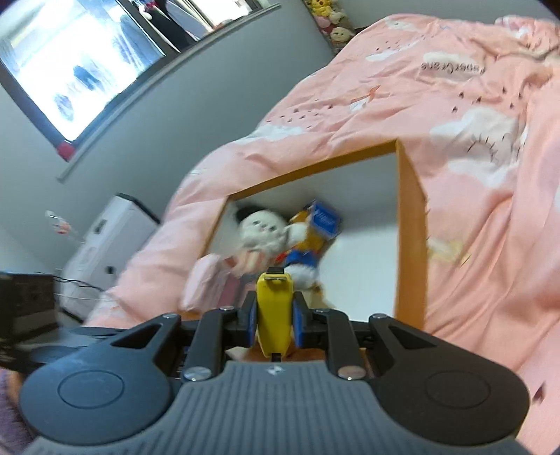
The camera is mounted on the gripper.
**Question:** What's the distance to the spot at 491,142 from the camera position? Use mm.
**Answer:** 279 mm.

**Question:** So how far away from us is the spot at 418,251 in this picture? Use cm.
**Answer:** 24.2 cm.

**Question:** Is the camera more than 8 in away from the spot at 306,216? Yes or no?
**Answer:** Yes.

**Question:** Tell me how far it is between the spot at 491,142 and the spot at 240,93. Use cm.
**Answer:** 156.0 cm.

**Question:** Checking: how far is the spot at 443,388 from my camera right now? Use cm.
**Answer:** 4.4 cm.

